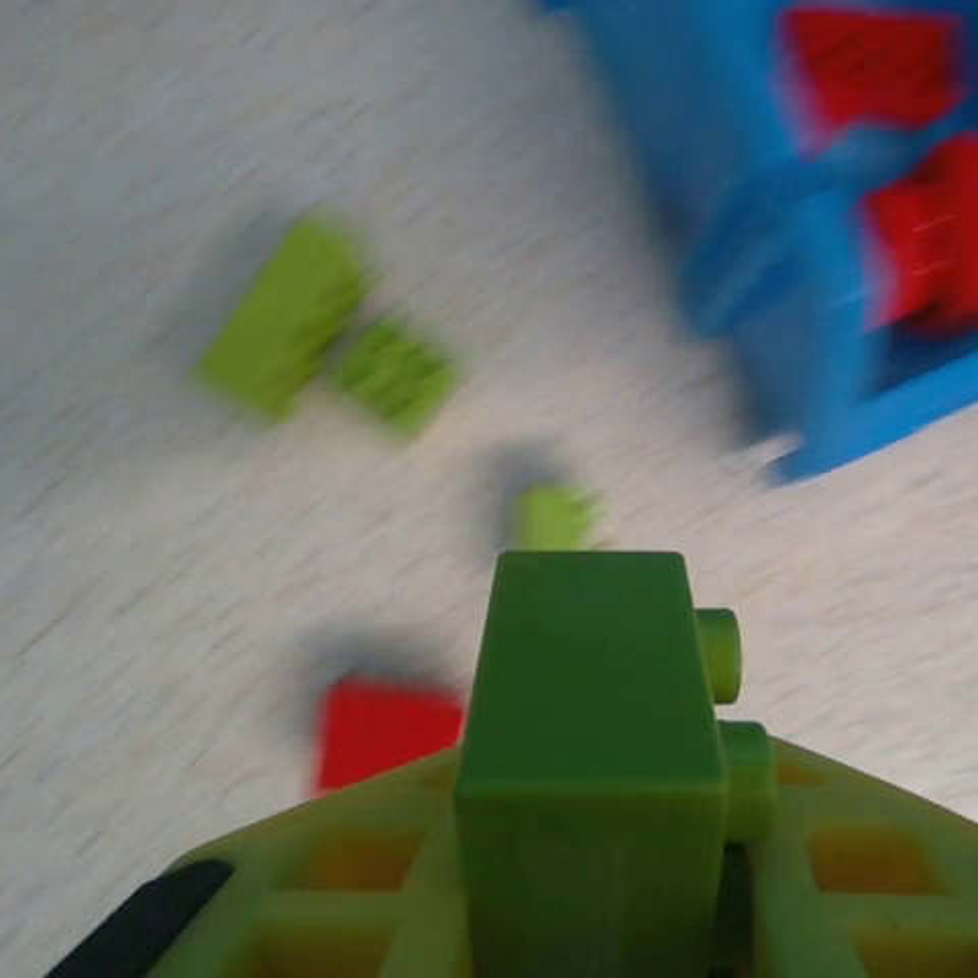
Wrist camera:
Direction check: does moving the green brick @ [606, 789] to the yellow-green lego @ [269, 347] mean going left or right in the image?
=> left
Starting at the yellow-green lego @ [269, 347] in the picture, would you move down or up to reach the green brick @ [606, 789]?
=> down
Is the yellow-green lego @ [269, 347] too wide to fit between gripper fingers opened all the way to 4 centimeters?
=> no
Depth from the camera, the green brick @ [606, 789] as reference: is the yellow-green lego @ [269, 347] farther or closer?
=> farther
